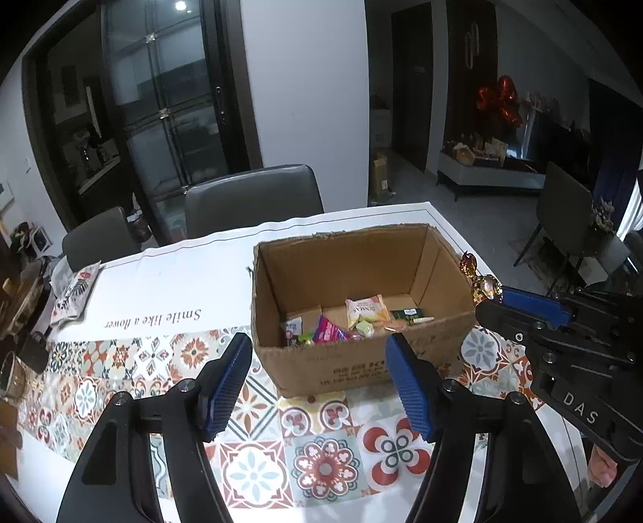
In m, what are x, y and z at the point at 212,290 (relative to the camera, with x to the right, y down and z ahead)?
(-0.208, 0.033, 0.452)

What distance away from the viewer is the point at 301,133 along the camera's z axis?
1114 millimetres

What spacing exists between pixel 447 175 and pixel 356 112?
140.9 centimetres

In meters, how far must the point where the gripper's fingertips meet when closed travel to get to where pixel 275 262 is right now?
0.195

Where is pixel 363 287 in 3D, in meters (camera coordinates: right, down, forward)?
(0.069, 0.020, 0.371)

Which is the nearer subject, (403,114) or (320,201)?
(320,201)

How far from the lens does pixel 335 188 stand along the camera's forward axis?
1377 mm

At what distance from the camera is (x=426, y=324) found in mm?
199

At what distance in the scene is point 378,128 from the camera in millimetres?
2916

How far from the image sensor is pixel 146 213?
50.52 inches

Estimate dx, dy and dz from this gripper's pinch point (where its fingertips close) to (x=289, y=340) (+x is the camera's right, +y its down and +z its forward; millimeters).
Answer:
(-41, 58, 204)

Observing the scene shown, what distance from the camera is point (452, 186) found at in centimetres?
209.5

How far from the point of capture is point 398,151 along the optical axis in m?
2.971

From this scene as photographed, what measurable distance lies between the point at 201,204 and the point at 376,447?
652mm

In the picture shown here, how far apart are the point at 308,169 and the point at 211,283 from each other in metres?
0.373

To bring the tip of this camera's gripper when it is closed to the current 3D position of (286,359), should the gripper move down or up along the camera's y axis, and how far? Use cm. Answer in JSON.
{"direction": "down", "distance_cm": 3.9}

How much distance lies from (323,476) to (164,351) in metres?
0.322

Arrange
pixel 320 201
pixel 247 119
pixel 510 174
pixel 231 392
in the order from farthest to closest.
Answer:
pixel 510 174 → pixel 247 119 → pixel 320 201 → pixel 231 392

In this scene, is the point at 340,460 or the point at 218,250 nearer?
the point at 340,460

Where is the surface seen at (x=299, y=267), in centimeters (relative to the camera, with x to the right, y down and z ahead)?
(-2.4, -0.8, 32.4)

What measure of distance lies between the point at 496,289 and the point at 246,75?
1258 mm

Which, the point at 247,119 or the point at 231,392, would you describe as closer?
the point at 231,392

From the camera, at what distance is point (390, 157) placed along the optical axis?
2.850 m

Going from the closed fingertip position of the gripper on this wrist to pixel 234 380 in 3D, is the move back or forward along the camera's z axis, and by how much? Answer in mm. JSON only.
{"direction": "back", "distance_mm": 38}

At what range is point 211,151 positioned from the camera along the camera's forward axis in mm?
1168

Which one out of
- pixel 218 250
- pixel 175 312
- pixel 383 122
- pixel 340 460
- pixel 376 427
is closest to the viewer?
pixel 340 460

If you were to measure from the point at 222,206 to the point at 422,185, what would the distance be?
2223 mm
